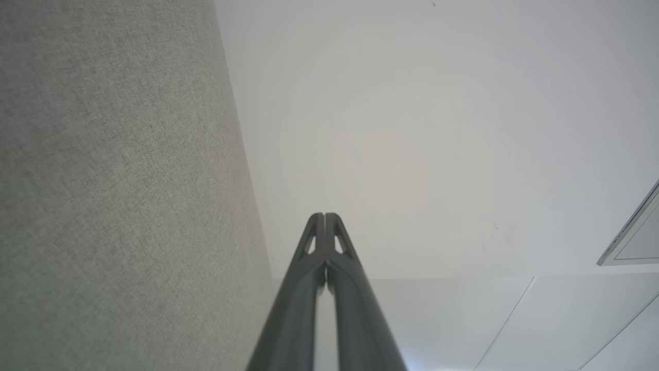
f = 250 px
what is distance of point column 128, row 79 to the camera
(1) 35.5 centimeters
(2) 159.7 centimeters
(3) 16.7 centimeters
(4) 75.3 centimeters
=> 3
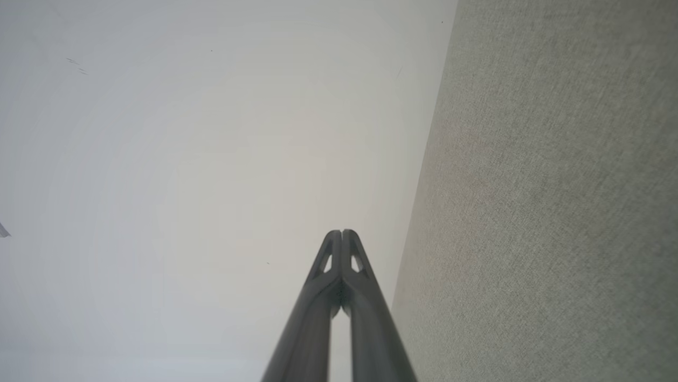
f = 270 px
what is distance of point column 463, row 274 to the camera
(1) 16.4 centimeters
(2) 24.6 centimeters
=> 2
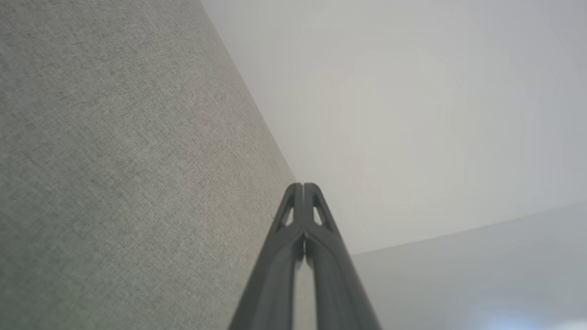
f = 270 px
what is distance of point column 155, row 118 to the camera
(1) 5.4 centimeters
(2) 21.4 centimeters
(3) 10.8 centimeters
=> 2
